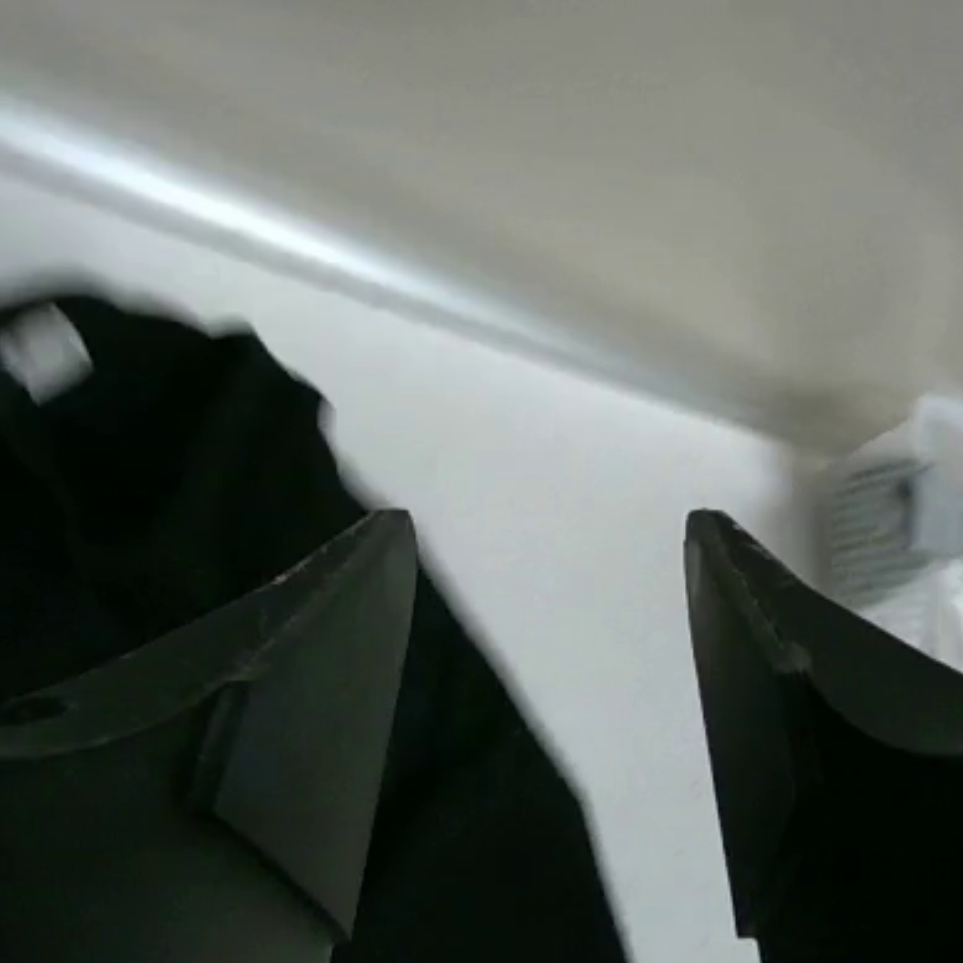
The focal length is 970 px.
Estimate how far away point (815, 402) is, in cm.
74.6
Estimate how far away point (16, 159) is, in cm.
37.2
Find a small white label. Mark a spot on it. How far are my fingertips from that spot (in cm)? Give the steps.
Where the fingertips would meet: at (544, 532), depth ≈ 14.9 cm
Small white label: at (43, 350), depth ≈ 34.6 cm
Ahead = object depth - fingertip depth = 34.6 - 14.9 = 19.7 cm
Right of the fingertips ≈ -18.7 cm
Down from the fingertips ≈ -4.3 cm
Straight-line distance = √(ahead² + right² + down²) = √(19.7² + (-18.7)² + (-4.3)²) = 27.5 cm
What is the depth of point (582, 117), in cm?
38.2
